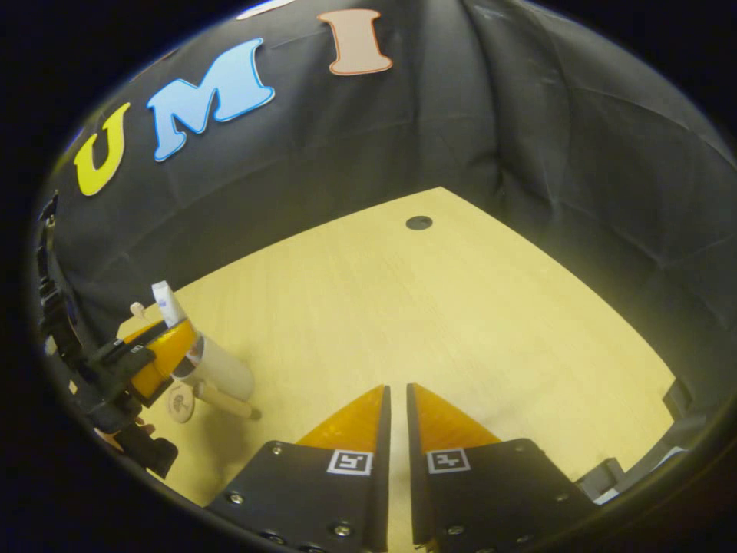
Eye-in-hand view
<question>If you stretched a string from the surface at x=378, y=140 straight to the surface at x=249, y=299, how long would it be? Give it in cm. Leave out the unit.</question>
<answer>53.1</answer>
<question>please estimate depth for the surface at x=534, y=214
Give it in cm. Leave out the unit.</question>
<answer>55.6</answer>
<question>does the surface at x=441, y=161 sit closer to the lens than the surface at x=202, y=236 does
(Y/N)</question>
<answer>N</answer>
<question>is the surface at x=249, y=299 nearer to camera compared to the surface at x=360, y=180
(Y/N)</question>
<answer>Y</answer>
